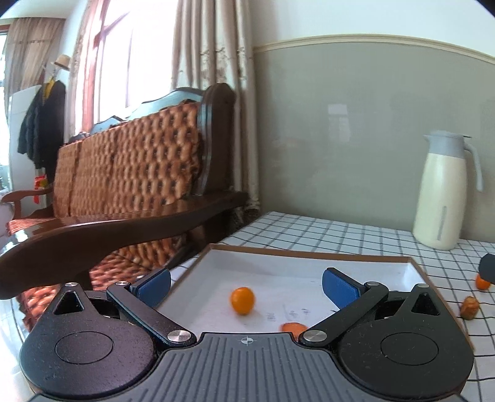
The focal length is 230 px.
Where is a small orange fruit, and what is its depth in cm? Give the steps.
Location: (242, 301)
Endpoints: (229, 301), (255, 301)
Span in the image = 255 - 229 = 26 px
Physical span ≈ 3.1 cm
Distance = focal length × physical span / span in the image = 230 × 3.1 / 26 = 27.4 cm
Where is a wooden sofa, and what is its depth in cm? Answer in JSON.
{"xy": [130, 186], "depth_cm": 73.5}
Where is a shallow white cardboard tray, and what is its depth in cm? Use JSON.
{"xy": [309, 255], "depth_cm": 33.5}
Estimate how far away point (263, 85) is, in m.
0.662
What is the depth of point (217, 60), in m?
0.646
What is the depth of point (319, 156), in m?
0.636
